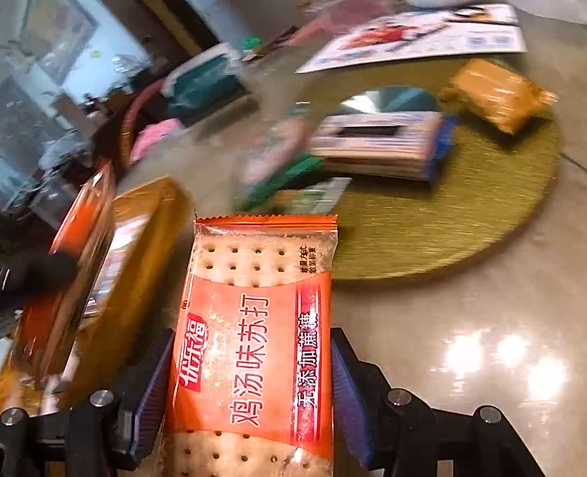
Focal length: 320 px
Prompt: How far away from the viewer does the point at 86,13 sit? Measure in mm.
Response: 1827 mm

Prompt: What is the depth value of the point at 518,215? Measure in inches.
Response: 6.4 in

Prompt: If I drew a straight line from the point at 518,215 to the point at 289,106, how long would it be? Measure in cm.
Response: 36.2 cm

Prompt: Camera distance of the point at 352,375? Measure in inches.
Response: 3.4 in

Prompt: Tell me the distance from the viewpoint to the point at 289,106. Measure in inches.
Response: 17.5 in

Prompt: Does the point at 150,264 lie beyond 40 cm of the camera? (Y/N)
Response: N

